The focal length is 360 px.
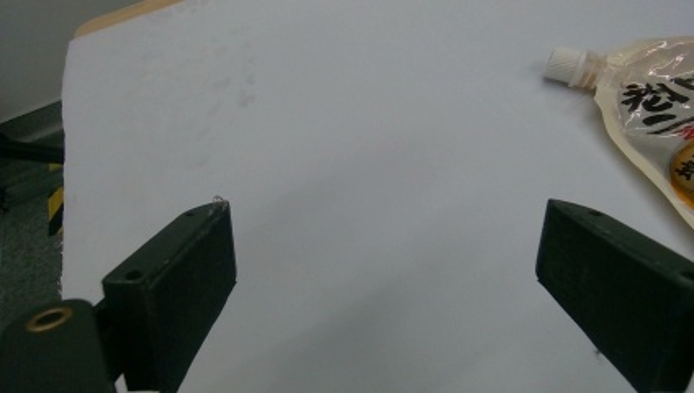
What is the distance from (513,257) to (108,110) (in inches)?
10.85

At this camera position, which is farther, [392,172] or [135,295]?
[392,172]

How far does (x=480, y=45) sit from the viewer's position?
9.37 inches

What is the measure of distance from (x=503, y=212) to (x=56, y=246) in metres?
1.211

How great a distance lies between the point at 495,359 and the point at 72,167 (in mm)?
258

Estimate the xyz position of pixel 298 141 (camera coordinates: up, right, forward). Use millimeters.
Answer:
(32, -29, 209)

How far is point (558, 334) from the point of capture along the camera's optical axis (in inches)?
5.20

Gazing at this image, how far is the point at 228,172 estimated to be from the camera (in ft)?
0.663

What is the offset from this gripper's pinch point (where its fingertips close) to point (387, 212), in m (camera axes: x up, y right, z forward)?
(0.000, 0.010, 0.060)

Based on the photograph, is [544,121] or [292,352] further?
[544,121]

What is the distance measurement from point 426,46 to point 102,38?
0.286 metres

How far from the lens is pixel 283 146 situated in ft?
0.683

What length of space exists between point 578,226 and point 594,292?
0.014 meters

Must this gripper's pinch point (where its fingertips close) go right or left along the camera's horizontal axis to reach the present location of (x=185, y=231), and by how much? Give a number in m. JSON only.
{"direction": "left", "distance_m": 0.046}

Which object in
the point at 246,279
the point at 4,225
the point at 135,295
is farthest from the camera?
the point at 4,225

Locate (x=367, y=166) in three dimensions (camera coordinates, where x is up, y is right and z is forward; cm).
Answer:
(1.6, 1.1, 19.1)

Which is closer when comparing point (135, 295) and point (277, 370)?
point (135, 295)

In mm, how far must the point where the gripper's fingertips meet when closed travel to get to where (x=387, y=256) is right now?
51

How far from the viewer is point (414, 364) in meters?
0.133

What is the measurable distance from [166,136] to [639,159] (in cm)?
26.2

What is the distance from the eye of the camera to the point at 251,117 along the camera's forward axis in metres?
0.227

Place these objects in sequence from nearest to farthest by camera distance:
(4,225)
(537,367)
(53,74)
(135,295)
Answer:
1. (135,295)
2. (537,367)
3. (4,225)
4. (53,74)

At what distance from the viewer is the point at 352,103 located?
0.726ft

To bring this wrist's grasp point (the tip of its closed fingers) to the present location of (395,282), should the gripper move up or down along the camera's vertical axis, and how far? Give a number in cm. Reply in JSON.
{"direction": "down", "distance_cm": 2.9}

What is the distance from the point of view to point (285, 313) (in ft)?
0.496

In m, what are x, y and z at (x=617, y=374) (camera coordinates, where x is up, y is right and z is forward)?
(-0.062, 0.094, 0.123)

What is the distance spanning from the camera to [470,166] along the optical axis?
0.597 ft
